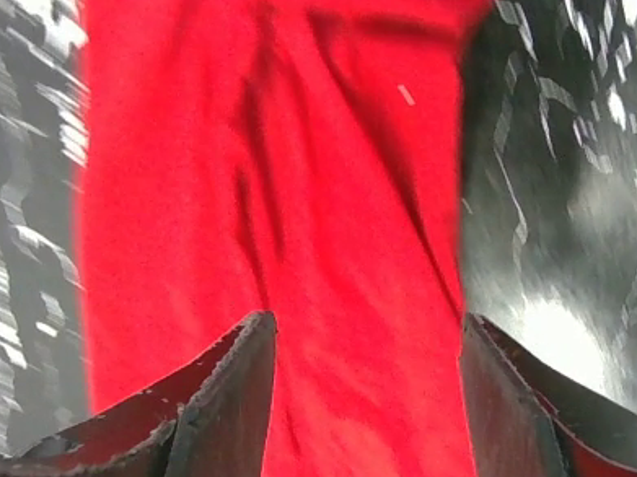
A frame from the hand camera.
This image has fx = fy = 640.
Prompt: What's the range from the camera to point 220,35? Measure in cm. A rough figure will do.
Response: 30 cm.

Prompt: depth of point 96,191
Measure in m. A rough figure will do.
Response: 0.36 m.

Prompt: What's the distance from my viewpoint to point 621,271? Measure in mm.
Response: 289 mm.

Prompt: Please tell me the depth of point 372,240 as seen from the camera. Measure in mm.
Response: 307 mm.

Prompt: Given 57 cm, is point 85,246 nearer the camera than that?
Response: Yes.

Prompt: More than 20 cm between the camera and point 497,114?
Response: Yes.

